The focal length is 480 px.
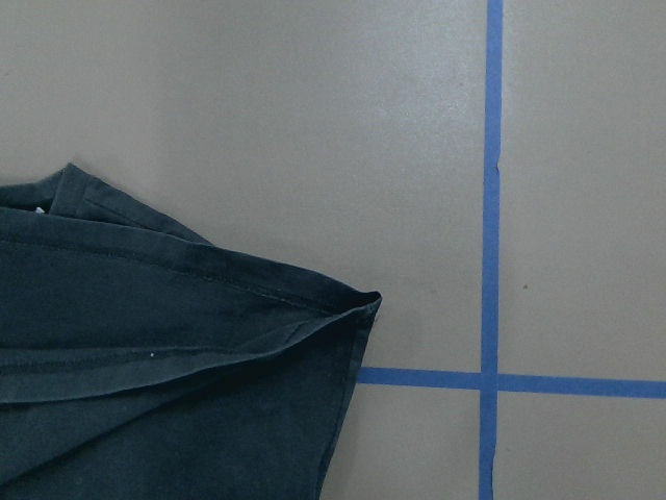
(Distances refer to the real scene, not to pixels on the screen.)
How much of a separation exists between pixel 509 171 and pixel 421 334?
0.377 feet

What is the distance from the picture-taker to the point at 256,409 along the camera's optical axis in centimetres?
28.2

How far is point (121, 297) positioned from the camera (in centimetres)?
29.7

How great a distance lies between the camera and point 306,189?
0.998ft

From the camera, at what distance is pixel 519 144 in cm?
30.1

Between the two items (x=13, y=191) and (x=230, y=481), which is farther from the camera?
(x=13, y=191)

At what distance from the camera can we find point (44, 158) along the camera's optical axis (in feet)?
1.036

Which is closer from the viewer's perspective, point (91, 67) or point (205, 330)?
point (205, 330)

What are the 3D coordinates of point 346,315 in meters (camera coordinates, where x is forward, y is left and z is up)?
(0.283, -0.007, -0.039)

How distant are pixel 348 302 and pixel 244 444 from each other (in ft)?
0.334

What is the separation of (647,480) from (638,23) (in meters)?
0.279

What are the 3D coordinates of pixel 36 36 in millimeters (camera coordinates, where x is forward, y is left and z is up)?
(327, 203, 144)

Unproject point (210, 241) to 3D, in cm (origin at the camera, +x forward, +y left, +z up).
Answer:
(30.3, 7.8, 0.5)

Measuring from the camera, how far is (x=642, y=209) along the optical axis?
292 mm

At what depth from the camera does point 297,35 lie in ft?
1.041

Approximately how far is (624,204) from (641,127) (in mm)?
51

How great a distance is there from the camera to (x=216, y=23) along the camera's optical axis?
321 millimetres

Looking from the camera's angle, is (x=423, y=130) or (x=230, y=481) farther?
(x=423, y=130)

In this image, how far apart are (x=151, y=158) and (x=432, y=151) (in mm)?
181

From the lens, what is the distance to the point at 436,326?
11.41 inches

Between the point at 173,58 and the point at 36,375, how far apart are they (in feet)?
0.712
